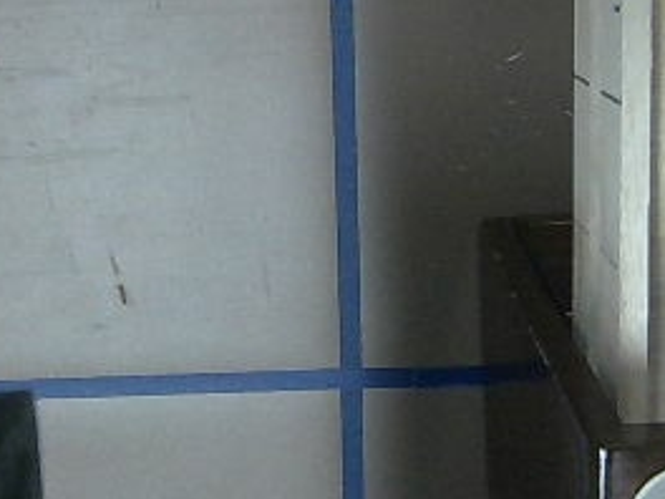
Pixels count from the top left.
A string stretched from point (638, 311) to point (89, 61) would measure 25.6cm.
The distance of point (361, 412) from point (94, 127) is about 17.7cm.
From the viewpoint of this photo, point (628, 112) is 34.3cm away.
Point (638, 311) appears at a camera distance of 37.2cm.
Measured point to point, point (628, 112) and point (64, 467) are 33.1cm apart.
